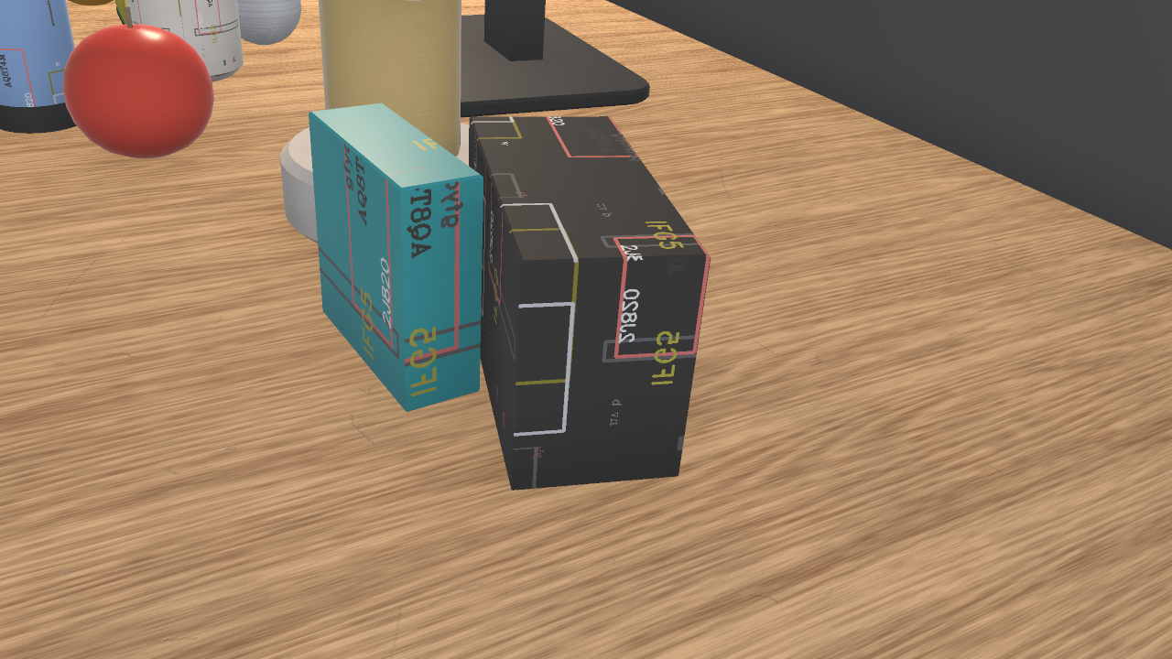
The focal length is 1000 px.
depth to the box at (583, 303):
0.29 m.
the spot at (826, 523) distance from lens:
0.31 m.
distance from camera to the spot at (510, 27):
0.70 m.
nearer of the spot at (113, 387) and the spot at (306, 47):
The spot at (113, 387).
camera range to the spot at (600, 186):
0.33 m.
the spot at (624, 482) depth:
0.32 m.
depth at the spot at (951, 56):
0.62 m.
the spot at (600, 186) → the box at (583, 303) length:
0.06 m.
